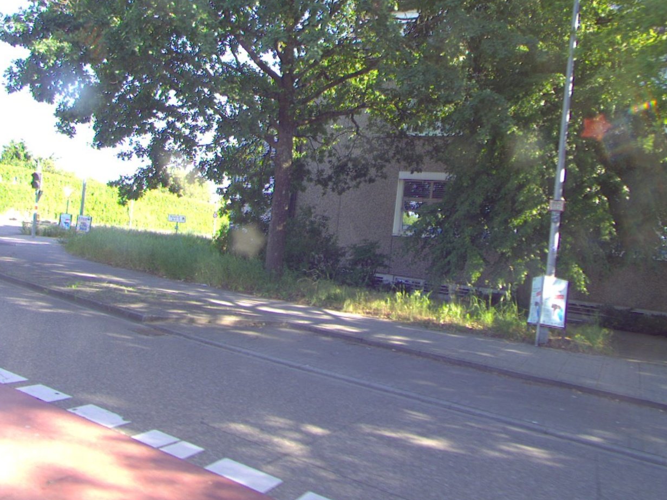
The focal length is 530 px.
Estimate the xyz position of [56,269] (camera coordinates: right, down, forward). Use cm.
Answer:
(-703, 48, 1326)

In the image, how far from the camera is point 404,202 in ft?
69.0

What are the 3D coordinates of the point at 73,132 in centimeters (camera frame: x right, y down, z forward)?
(-733, -320, 1474)

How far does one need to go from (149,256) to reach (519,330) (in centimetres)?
1000

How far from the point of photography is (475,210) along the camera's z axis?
12.2 meters

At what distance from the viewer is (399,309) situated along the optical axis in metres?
11.5

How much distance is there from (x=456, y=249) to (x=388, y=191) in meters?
8.96

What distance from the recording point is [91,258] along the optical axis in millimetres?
16613

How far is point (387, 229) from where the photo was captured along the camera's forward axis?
2111 cm

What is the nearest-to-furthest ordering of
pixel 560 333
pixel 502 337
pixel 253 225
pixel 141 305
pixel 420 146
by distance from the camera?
pixel 141 305, pixel 502 337, pixel 560 333, pixel 253 225, pixel 420 146

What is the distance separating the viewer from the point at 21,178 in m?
61.7

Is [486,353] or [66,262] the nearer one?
[486,353]

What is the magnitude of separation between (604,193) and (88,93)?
1237 centimetres

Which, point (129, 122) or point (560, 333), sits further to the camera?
point (129, 122)

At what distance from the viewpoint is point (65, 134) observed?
14.4 m

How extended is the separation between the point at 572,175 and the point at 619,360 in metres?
4.27

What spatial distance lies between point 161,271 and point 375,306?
6.32 meters

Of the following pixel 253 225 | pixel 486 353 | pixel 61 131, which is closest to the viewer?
pixel 486 353

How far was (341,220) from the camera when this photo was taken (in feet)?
72.5

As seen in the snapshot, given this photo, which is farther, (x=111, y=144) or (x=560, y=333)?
(x=111, y=144)

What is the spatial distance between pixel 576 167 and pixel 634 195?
2155 mm

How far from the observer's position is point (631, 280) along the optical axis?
56.3 ft

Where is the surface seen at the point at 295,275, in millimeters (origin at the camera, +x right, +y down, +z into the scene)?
(-1016, 654, 14062)
